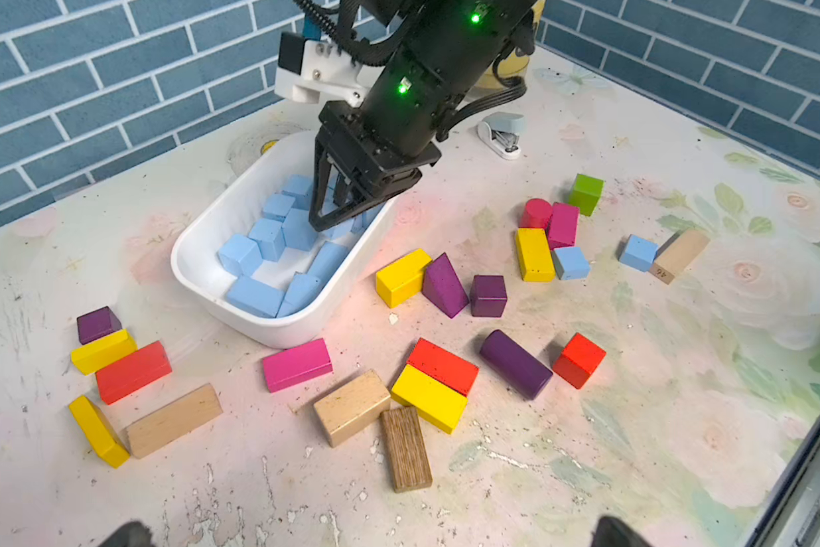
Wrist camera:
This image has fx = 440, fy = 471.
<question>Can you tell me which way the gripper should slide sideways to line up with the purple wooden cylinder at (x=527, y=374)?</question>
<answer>right</answer>
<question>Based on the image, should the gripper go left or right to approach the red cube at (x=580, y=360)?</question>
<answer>right</answer>
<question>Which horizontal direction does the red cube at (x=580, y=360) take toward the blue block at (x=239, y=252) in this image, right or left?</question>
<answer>left</answer>
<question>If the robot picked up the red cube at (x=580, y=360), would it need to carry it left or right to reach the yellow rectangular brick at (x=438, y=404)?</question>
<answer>left</answer>
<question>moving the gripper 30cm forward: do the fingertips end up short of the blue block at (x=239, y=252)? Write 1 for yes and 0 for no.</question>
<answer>1</answer>
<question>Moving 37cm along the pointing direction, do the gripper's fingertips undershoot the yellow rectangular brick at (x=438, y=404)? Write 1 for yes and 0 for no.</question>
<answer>0</answer>
